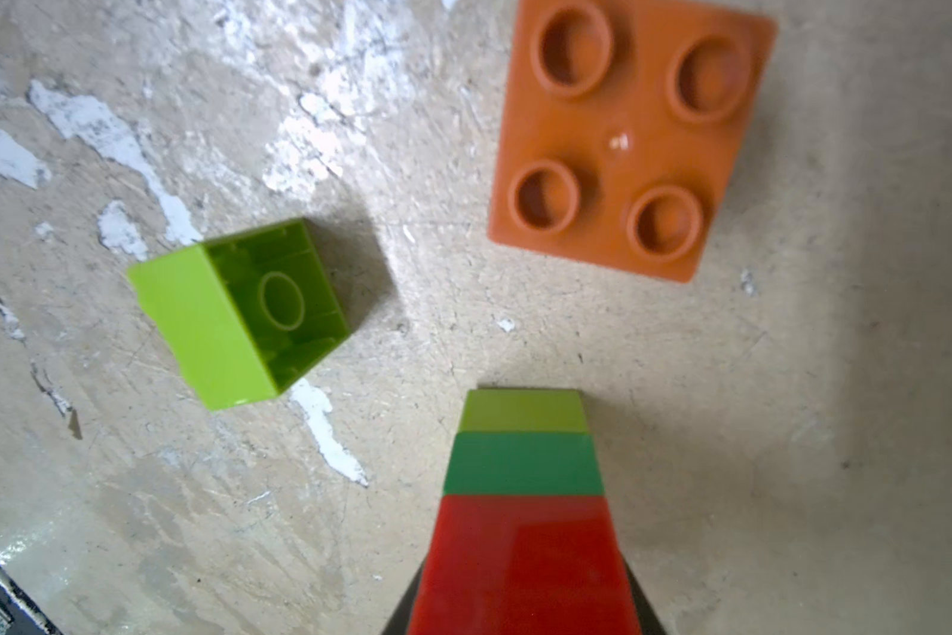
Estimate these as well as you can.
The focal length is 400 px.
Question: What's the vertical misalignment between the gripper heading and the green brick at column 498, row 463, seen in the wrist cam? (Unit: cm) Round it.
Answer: 3 cm up

